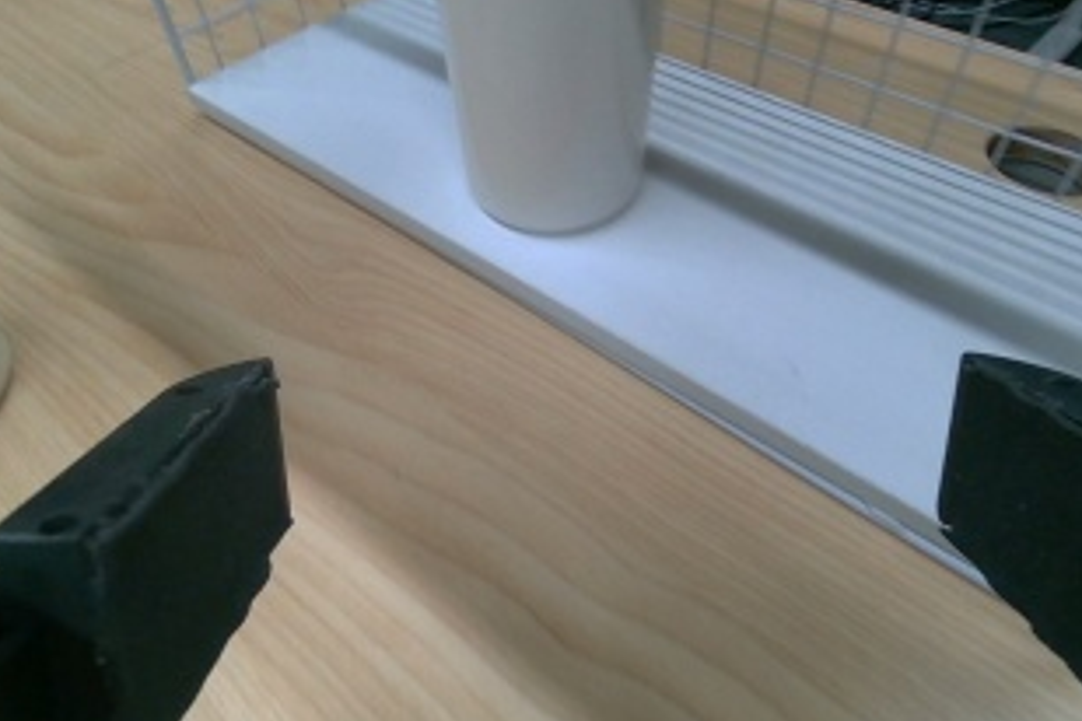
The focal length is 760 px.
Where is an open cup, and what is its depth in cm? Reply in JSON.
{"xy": [551, 61], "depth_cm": 21.4}
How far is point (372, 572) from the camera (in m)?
0.207
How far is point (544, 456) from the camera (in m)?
0.230
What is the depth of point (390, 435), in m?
0.236
